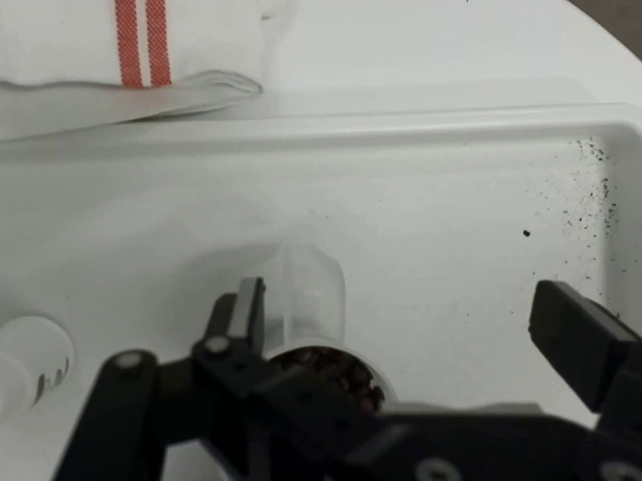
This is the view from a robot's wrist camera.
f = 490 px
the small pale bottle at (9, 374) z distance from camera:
0.21 meters
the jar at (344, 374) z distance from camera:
0.23 meters
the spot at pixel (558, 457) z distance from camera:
0.09 meters
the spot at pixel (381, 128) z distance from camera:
0.29 meters
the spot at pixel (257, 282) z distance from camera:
0.15 meters
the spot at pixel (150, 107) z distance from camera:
0.26 meters
